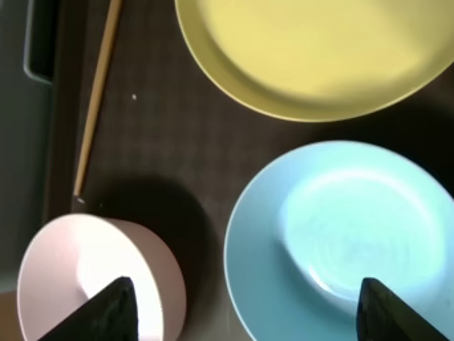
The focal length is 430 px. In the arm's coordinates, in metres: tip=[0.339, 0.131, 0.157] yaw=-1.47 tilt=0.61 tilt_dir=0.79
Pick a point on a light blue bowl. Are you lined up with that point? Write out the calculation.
Light blue bowl: pixel (344, 218)
Where the gripper would land if lowered straight down: (358, 228)
Error right in the image ≈ -0.009 m
Error up in the image ≈ 0.005 m
Image right, in the arm's axes = (cos(yaw), sin(yaw)) = (cos(-1.47), sin(-1.47)) = (0.101, -0.995)
Image up, in the arm's axes = (-sin(yaw), cos(yaw)) = (0.995, 0.101)
Move = error right × image right + error up × image up = -0.009 × (0.101, -0.995) + 0.005 × (0.995, 0.101) = (0.004, 0.009) m
Goal = tip + move = (0.339, 0.131) + (0.004, 0.009) = (0.343, 0.140) m
Distance to move = √(0.004² + 0.009²) = 0.010 m
Lined up (within 0.02 m)? 0.010 < 0.02, so yes
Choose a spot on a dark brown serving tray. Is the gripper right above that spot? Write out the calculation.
Dark brown serving tray: pixel (185, 145)
Where the gripper would land if lowered straight down: (358, 228)
Error right in the image ≈ -0.114 m
Error up in the image ≈ 0.049 m
Image right, in the arm's axes = (cos(yaw), sin(yaw)) = (cos(-1.47), sin(-1.47)) = (0.101, -0.995)
Image up, in the arm's axes = (-sin(yaw), cos(yaw)) = (0.995, 0.101)
Move = error right × image right + error up × image up = -0.114 × (0.101, -0.995) + 0.049 × (0.995, 0.101) = (0.037, 0.118) m
Goal = tip + move = (0.339, 0.131) + (0.037, 0.118) = (0.376, 0.249) m
Distance to move = √(0.037² + 0.118²) = 0.124 m
Lined up (within 0.02 m)? 0.124 ≥ 0.02, so no
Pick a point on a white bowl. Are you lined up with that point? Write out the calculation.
White bowl: pixel (88, 250)
Where the gripper would land if lowered straight down: (358, 228)
Error right in the image ≈ -0.186 m
Error up in the image ≈ -0.025 m
Image right, in the arm's axes = (cos(yaw), sin(yaw)) = (cos(-1.47), sin(-1.47)) = (0.101, -0.995)
Image up, in the arm's axes = (-sin(yaw), cos(yaw)) = (0.995, 0.101)
Move = error right × image right + error up × image up = -0.186 × (0.101, -0.995) + (-0.025) × (0.995, 0.101) = (-0.044, 0.183) m
Goal = tip + move = (0.339, 0.131) + (-0.044, 0.183) = (0.295, 0.314) m
Distance to move = √((-0.044)² + 0.183²) = 0.188 m
Lined up (within 0.02 m)? 0.188 ≥ 0.02, so no
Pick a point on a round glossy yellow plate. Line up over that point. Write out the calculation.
Round glossy yellow plate: pixel (335, 8)
Where the gripper would land if lowered straight down: (358, 228)
Error right in the image ≈ -0.012 m
Error up in the image ≈ 0.126 m
Image right, in the arm's axes = (cos(yaw), sin(yaw)) = (cos(-1.47), sin(-1.47)) = (0.101, -0.995)
Image up, in the arm's axes = (-sin(yaw), cos(yaw)) = (0.995, 0.101)
Move = error right × image right + error up × image up = -0.012 × (0.101, -0.995) + 0.126 × (0.995, 0.101) = (0.124, 0.025) m
Goal = tip + move = (0.339, 0.131) + (0.124, 0.025) = (0.463, 0.156) m
Distance to move = √(0.124² + 0.025²) = 0.126 m
Lined up before moving (within 0.02 m)? 0.126 ≥ 0.02, so no
